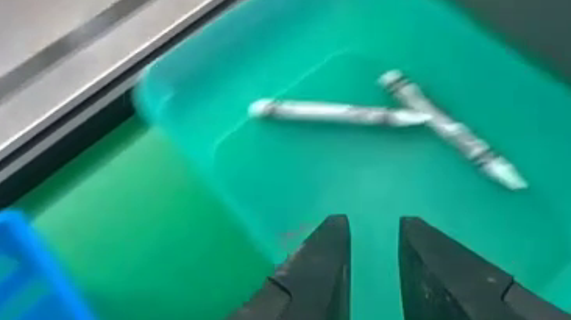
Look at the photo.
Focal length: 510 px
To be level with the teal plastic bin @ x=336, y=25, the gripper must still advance 18.7cm.
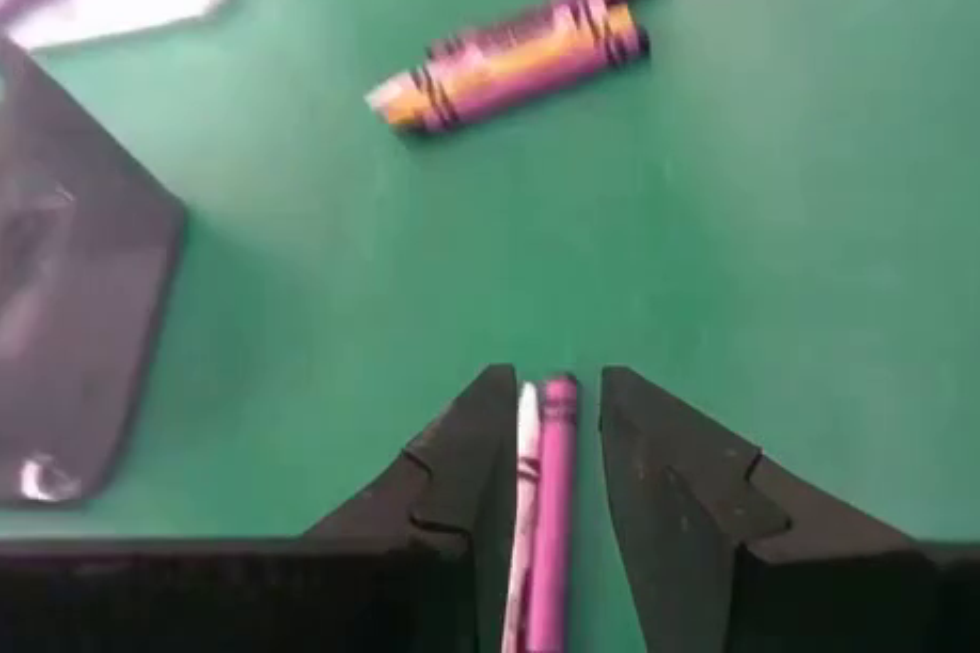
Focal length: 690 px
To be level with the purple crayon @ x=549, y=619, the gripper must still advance 2.9cm.
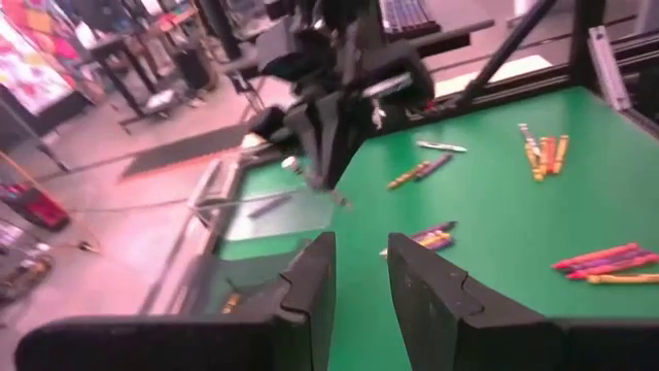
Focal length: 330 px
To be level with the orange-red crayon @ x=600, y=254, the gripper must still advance 23.5cm.
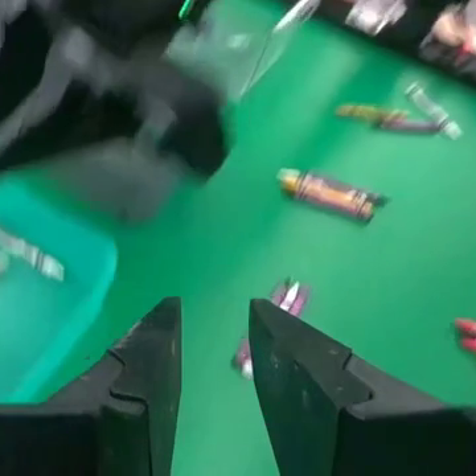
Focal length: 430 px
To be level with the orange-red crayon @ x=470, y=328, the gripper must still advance 23.1cm.
